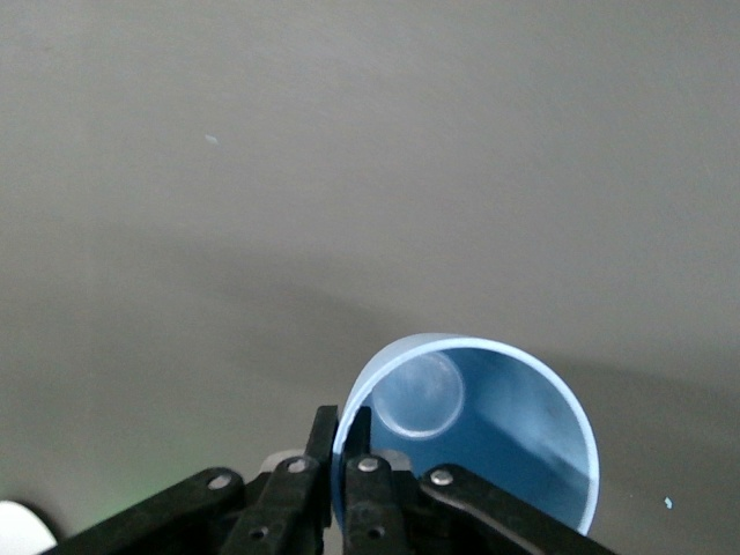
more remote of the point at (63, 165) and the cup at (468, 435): The point at (63, 165).
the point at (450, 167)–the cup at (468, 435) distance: 178 mm.
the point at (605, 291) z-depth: 282 mm.
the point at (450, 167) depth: 300 mm.
